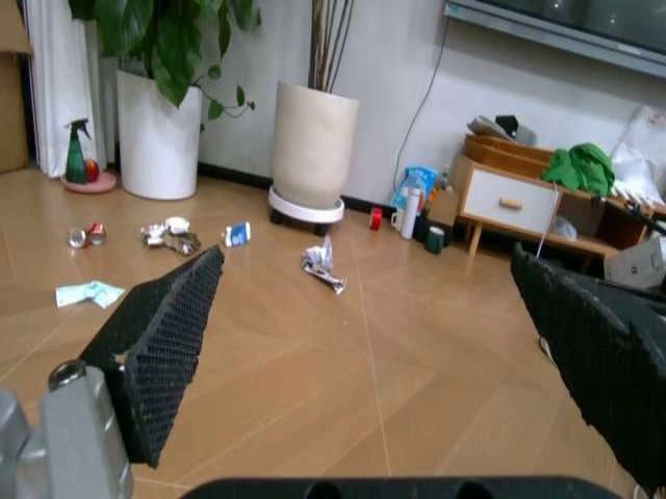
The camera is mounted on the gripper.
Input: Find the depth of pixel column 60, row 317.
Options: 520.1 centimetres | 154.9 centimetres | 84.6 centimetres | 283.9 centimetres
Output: 84.6 centimetres
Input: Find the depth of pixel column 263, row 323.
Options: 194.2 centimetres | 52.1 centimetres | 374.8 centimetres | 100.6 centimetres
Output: 100.6 centimetres
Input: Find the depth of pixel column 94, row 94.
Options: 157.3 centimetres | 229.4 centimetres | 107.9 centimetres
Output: 157.3 centimetres
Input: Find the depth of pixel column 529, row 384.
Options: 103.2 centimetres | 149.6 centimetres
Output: 103.2 centimetres
